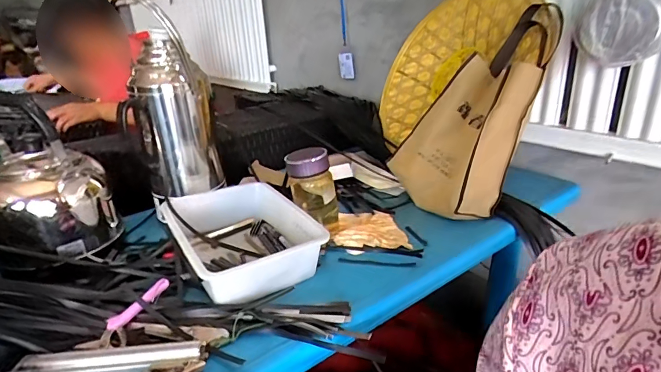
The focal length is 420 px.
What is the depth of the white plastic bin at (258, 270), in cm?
70.5
